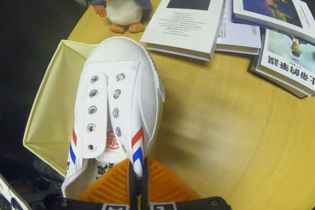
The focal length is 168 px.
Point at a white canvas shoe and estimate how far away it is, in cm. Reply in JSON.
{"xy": [113, 102], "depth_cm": 14.0}
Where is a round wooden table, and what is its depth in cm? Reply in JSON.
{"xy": [242, 133], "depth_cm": 30.8}
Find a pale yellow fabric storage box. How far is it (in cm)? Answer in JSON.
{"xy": [52, 107], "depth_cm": 34.1}
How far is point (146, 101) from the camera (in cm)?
13.8
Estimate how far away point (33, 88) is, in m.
0.889
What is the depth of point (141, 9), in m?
0.408
